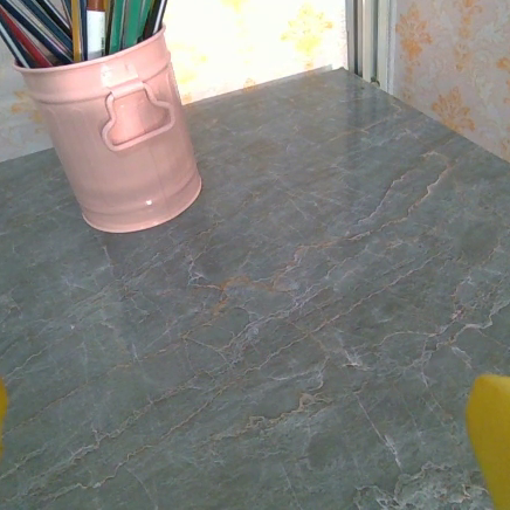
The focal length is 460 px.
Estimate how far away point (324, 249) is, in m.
0.268
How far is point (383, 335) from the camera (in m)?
0.214
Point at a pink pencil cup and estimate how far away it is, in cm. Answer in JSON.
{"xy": [110, 109], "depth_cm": 25.8}
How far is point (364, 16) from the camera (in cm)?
46.6
